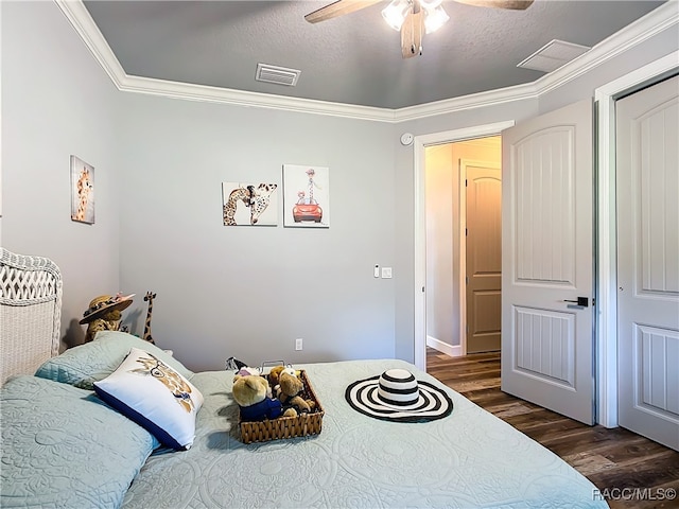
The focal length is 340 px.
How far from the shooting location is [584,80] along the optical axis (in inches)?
100

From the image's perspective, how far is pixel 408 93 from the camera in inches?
119

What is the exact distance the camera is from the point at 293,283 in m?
3.16

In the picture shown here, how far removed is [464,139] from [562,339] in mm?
1893

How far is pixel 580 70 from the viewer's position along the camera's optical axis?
8.34ft

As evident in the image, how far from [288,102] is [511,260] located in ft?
7.92

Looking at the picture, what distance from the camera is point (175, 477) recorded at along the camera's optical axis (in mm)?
1004

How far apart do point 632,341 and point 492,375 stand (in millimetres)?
1474

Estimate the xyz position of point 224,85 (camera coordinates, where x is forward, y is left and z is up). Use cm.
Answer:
(284, 95, 140)

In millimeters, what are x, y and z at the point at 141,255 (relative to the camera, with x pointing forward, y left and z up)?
(2799, 1612, -4)

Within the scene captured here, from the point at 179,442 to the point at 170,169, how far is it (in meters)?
2.33

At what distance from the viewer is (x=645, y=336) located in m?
2.23

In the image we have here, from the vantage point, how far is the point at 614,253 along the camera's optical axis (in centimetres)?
239

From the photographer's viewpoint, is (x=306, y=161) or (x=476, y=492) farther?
(x=306, y=161)

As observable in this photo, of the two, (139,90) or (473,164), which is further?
(473,164)

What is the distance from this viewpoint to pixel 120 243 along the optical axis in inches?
108

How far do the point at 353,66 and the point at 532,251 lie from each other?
202 cm

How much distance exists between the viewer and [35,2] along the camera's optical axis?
158cm

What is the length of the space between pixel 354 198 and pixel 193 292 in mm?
1683

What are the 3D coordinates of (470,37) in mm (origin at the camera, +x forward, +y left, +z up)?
(2223, -848, 1404)

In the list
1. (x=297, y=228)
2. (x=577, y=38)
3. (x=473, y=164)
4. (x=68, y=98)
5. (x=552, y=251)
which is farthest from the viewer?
(x=473, y=164)

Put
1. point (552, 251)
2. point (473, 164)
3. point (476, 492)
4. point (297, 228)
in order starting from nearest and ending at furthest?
1. point (476, 492)
2. point (552, 251)
3. point (297, 228)
4. point (473, 164)

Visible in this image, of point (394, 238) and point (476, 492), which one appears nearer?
point (476, 492)
